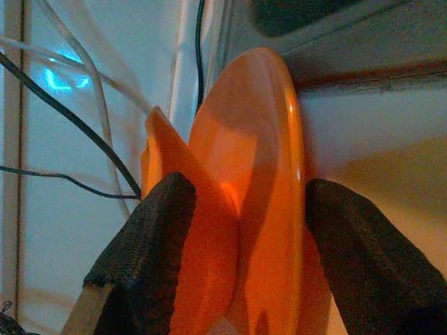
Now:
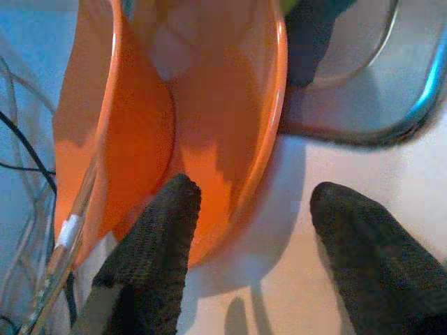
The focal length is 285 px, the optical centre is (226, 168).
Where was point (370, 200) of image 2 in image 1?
on the gripper
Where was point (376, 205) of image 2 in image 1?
on the gripper
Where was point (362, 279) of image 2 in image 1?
on the gripper
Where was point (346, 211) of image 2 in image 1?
on the gripper
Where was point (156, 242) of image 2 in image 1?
on the gripper
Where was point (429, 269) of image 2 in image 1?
on the gripper
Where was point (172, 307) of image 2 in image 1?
on the gripper
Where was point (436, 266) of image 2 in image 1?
on the gripper
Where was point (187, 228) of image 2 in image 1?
on the gripper
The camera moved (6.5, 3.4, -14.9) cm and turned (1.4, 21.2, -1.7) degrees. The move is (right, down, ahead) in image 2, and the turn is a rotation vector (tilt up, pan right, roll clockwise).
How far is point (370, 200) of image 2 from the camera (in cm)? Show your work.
Same point in image 1: it moves with the camera, so can't triangulate
Depth ≈ 8.2 cm
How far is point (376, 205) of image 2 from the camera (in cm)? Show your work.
Same point in image 1: it moves with the camera, so can't triangulate
Depth ≈ 7.9 cm
